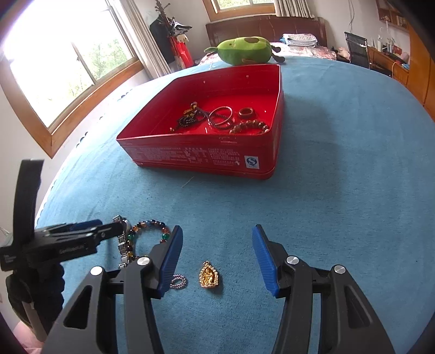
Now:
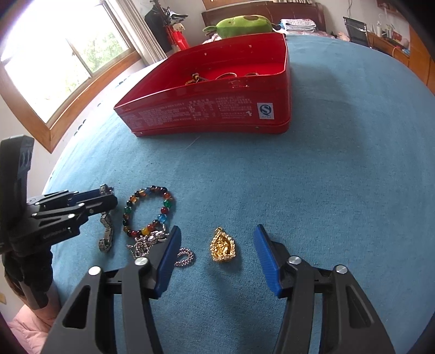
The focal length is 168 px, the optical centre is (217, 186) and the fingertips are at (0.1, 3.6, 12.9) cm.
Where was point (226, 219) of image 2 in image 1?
[212, 254]
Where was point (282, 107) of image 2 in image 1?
[266, 159]
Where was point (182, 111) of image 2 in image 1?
[179, 154]
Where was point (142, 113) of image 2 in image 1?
[142, 149]
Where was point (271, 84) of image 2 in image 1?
[257, 141]
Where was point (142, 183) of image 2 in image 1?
[143, 215]
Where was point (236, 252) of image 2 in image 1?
[219, 281]
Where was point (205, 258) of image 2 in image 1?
[195, 284]
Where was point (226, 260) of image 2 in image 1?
[211, 287]
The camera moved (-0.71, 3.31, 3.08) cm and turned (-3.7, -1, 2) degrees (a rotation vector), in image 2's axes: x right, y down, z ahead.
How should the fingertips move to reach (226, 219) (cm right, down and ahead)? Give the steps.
In image 1: (212, 254)
Lens distortion: too large to triangulate
Estimated depth ~ 13.8 cm
Right of the camera = (x - centre x) * depth / focal length = (226 - 217) * 13.8 / 168 = 0.7 cm
Down from the camera = (y - centre y) * depth / focal length = (219 - 186) * 13.8 / 168 = 2.7 cm
Offset = (right, down, depth) - fingertips = (0.7, 2.7, 13.8) - (0.1, 3.6, 12.9) = (0.6, -0.9, 0.9) cm
If I closed now, would that point be between the fingertips? maybe
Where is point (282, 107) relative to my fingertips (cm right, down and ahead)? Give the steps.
In image 1: (266, 159)
Lens distortion: too large to triangulate
Estimated depth ~ 13.6 cm
Right of the camera ~ 6.0 cm
Down from the camera ~ -7.4 cm
Offset = (right, down, depth) - fingertips = (6.0, -7.4, 13.6) - (0.1, 3.6, 12.9) = (5.9, -11.0, 0.7) cm
If I closed now, would that point be between the fingertips? no
